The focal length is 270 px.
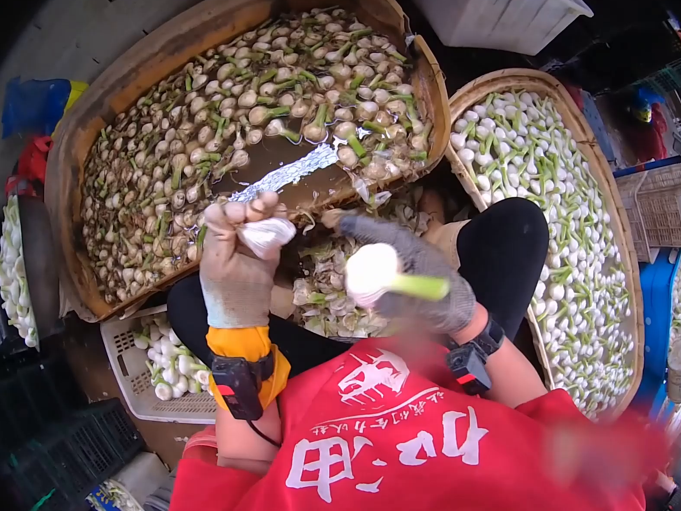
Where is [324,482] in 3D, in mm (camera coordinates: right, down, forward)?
(-15, 167, 144)

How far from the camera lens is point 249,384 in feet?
0.729

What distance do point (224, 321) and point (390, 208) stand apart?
588 millimetres

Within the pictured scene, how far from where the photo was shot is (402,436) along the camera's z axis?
18.9 centimetres

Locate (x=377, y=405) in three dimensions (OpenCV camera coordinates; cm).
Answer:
(3.6, 14.9, 23.6)

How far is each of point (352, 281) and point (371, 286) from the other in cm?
1.6

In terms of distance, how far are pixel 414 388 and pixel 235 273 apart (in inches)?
8.26

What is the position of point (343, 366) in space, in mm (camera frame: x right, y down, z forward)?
(3, 133, 303)

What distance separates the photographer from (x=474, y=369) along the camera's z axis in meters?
0.226

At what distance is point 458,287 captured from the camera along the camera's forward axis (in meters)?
0.236

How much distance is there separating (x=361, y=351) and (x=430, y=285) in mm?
181

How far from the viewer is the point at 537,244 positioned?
0.350 m

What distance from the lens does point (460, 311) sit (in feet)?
0.761

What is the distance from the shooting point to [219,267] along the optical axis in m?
0.233

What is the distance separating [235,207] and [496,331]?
0.986 feet

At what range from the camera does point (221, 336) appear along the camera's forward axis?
241mm

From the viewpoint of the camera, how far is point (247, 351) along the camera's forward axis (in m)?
0.249
